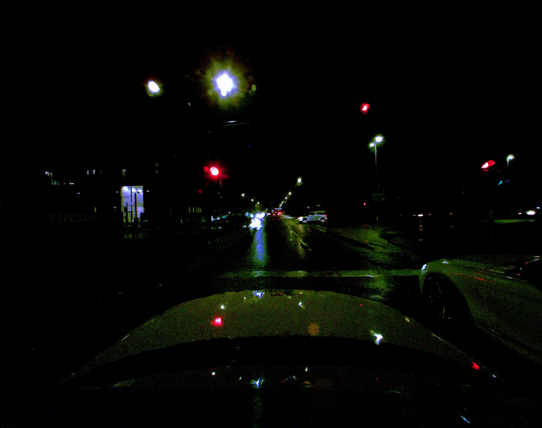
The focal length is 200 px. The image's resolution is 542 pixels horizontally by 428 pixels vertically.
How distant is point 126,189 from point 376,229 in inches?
1227

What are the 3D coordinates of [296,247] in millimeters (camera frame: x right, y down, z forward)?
(1001, 1558, 9305)

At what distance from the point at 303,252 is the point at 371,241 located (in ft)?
14.3

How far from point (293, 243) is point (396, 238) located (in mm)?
5969

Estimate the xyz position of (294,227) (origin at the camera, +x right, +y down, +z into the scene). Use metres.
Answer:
(2.03, 1.47, 20.92)

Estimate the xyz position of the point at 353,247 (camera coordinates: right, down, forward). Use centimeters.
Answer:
(345, 150, 885)

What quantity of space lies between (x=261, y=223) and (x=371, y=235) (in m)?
30.8

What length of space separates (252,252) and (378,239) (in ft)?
23.4

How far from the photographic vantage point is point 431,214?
27182mm

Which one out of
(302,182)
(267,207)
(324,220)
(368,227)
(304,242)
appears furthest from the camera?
(302,182)

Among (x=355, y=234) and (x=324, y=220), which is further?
(x=324, y=220)

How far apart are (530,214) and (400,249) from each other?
112 feet

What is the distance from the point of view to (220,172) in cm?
876

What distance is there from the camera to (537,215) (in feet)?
81.8

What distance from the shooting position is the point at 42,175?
9.47 feet

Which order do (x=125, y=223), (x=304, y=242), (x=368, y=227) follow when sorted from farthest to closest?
(x=125, y=223), (x=368, y=227), (x=304, y=242)

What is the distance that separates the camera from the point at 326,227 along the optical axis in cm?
1917

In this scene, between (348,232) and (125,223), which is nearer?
(348,232)

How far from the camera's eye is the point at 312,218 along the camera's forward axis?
1066 inches

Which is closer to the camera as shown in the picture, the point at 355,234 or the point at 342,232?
the point at 355,234

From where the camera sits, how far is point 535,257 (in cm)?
191

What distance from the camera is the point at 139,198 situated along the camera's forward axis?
2876 cm

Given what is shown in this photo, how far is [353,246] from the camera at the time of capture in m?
9.14
